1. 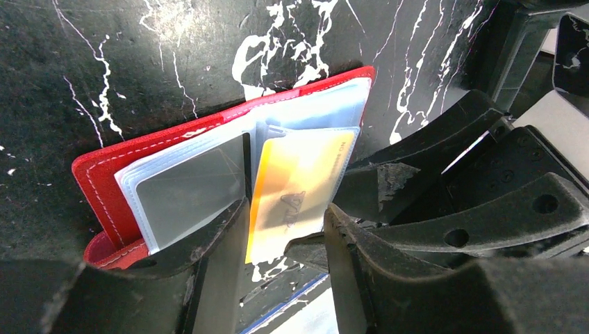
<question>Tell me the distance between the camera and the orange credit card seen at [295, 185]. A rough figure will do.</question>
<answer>About 16 centimeters</answer>
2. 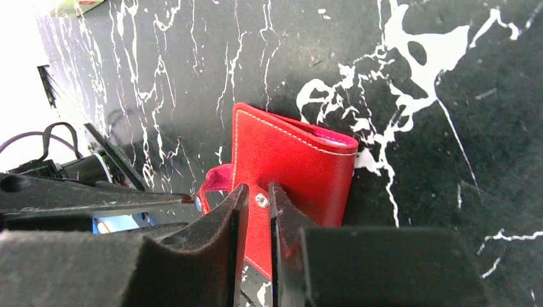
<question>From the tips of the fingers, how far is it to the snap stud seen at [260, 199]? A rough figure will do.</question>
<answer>About 1 centimeter</answer>
